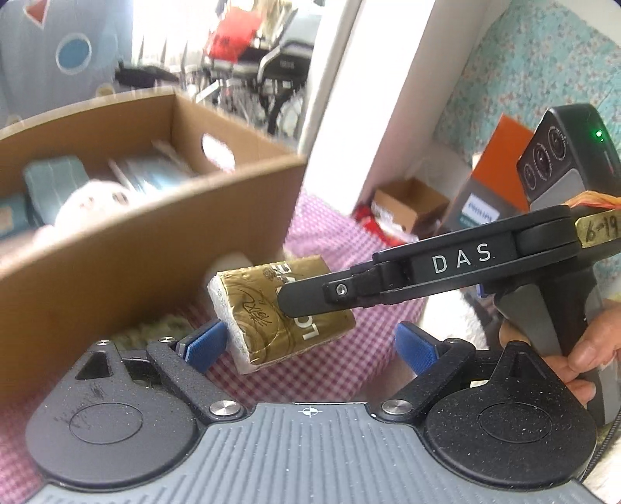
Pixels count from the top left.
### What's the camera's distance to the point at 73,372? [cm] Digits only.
6.2

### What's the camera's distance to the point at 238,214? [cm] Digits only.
22.0

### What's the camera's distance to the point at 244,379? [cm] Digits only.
20.3

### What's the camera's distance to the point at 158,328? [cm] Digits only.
18.5

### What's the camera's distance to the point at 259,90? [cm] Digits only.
105.6

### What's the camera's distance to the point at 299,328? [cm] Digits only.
14.5

